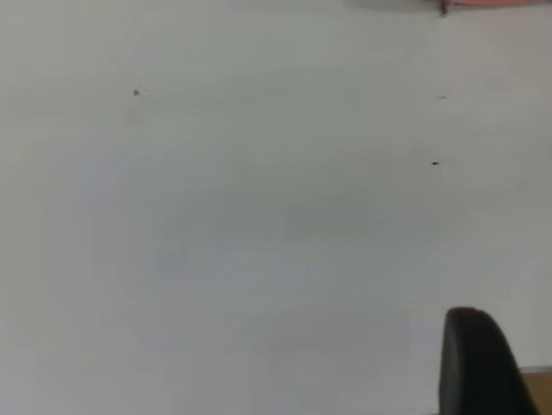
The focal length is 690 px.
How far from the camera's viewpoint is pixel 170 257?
44.6 centimetres

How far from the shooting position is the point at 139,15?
1.714 ft

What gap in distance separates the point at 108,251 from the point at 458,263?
22.1 cm

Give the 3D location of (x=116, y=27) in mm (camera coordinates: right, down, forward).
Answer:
(-117, -133, 520)

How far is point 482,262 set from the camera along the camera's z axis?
424 mm

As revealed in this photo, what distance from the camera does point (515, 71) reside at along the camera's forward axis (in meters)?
0.474

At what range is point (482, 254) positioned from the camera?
1.397 ft

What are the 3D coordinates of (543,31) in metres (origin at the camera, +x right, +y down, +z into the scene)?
(0.188, -0.124, 0.484)

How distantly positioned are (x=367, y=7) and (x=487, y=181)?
0.524ft

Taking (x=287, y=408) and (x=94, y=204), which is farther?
(x=94, y=204)

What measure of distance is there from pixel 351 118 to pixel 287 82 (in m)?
0.054

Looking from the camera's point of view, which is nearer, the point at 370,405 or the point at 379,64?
the point at 370,405

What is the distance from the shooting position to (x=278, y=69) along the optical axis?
0.493 m

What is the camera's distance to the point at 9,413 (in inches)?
16.51

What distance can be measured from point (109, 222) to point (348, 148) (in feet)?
0.539

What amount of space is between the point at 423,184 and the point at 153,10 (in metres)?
0.240

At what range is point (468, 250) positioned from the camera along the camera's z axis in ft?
1.402

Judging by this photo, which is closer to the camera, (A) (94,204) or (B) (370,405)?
(B) (370,405)

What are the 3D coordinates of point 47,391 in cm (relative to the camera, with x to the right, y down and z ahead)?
(-13.5, 10.9, 42.2)

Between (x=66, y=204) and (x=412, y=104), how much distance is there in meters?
0.242

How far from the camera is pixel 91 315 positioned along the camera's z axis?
43.7 cm
